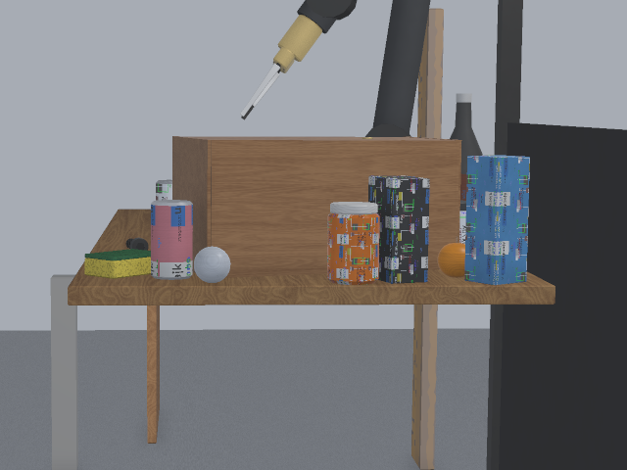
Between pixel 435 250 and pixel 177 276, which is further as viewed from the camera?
pixel 435 250

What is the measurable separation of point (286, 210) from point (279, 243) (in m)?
0.055

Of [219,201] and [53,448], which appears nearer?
[219,201]

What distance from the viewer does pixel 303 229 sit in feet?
7.105

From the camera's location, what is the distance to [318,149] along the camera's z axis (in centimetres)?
216.2

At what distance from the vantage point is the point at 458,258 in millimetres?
2128

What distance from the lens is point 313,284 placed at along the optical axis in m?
2.058

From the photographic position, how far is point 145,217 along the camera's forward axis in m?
3.200

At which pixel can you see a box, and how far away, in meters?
(402, 226), 2.073 meters

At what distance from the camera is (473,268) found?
2.105 metres

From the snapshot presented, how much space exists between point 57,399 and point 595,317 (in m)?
1.986

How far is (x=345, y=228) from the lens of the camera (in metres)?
2.045

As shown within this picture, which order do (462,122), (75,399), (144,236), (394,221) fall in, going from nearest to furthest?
1. (394,221)
2. (462,122)
3. (144,236)
4. (75,399)

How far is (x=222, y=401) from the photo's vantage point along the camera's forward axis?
5176 millimetres

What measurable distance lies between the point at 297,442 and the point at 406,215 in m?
2.618

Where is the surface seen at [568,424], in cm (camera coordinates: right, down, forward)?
(56.9, 42.3, 296.6)

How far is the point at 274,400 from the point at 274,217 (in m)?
3.133

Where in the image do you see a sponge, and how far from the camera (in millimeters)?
(118, 263), 2098 millimeters

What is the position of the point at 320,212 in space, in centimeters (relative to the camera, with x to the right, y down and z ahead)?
(1.2, -3.6, 217.4)
